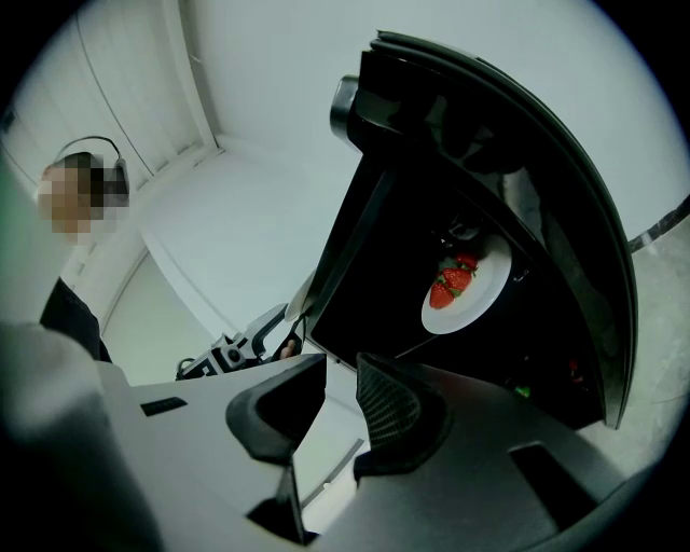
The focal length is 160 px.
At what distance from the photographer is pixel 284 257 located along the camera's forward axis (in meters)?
0.828

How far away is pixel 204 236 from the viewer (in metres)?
0.824

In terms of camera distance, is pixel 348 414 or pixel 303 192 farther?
pixel 303 192

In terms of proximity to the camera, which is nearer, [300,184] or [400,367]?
[400,367]

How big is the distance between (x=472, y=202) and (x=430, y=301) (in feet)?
0.486

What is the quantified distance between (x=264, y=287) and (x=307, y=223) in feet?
1.415

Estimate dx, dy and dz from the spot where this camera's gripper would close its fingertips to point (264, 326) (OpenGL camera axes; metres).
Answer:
(-0.119, -0.030, -0.129)

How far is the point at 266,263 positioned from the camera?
2.643 feet

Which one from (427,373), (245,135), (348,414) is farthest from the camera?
(245,135)

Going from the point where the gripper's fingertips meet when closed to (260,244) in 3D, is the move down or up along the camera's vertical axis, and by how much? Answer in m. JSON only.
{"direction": "up", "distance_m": 0.219}

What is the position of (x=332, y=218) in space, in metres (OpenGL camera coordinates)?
(-0.073, 0.330, -0.936)

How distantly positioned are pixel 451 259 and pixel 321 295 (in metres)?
0.183

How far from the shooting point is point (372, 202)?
0.416ft

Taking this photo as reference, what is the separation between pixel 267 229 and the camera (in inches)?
34.64

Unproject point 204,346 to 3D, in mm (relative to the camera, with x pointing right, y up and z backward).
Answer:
(-703, -365, -624)

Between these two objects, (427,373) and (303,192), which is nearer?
(427,373)

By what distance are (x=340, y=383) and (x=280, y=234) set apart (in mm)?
819

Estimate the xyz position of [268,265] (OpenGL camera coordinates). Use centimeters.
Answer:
(-39.5, 4.2, -80.3)

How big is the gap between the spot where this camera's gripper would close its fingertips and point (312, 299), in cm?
13.4

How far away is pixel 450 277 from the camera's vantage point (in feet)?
0.611

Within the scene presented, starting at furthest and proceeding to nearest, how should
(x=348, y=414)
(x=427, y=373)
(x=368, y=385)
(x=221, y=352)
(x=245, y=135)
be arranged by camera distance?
(x=245, y=135)
(x=348, y=414)
(x=221, y=352)
(x=368, y=385)
(x=427, y=373)

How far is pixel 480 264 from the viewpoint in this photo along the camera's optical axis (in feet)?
0.555

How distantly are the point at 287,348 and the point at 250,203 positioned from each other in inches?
42.85

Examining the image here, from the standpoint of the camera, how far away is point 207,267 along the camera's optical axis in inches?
29.88

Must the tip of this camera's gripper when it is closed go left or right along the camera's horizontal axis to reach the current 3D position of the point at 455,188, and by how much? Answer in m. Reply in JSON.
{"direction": "right", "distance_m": 0.084}

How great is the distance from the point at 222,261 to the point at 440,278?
999mm

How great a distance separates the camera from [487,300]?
0.408 ft
